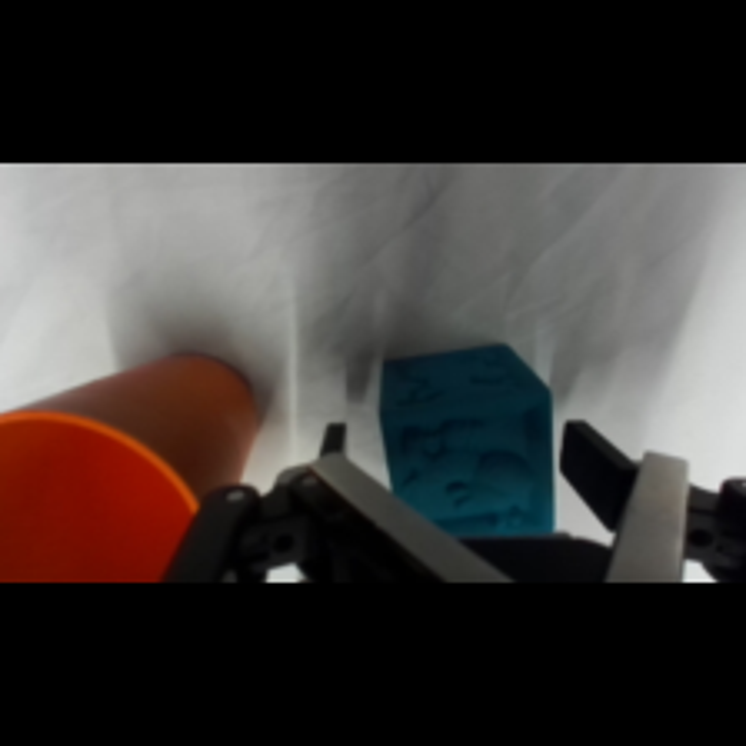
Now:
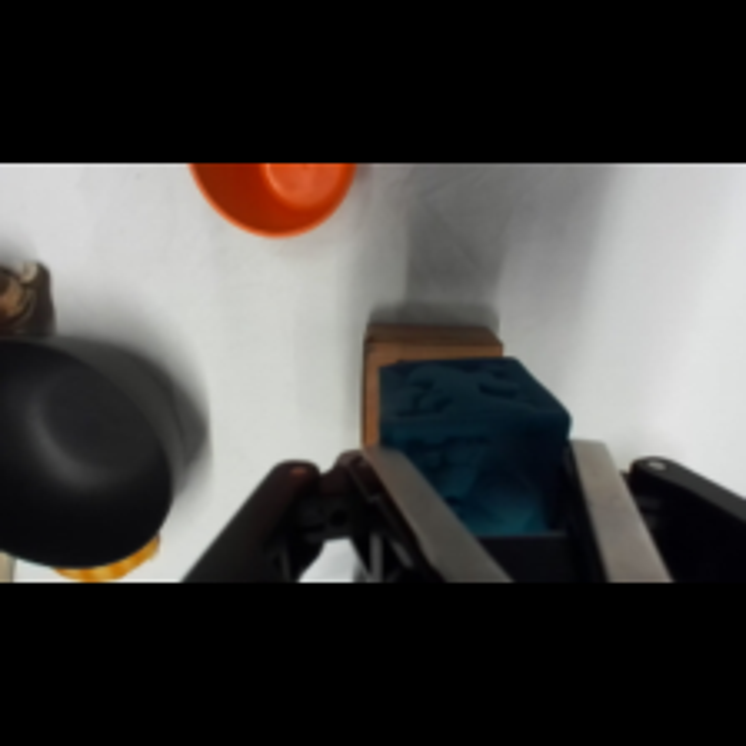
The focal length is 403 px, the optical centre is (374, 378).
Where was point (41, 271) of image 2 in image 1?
out of view
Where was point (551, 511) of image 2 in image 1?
moved
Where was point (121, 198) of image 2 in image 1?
out of view
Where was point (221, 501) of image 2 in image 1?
out of view
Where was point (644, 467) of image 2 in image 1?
on the gripper
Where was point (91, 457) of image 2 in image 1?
out of view
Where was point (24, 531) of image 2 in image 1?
out of view
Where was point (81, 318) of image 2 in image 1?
out of view
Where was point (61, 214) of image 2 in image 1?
out of view
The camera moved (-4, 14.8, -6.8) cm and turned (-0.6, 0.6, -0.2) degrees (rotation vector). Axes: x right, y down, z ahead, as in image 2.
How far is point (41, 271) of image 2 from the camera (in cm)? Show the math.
In image 1: out of view, so can't triangulate
Depth by eye ≈ 28.2 cm
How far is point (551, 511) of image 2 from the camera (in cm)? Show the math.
In image 1: it moved, so can't triangulate
Depth by eye ≈ 12.1 cm
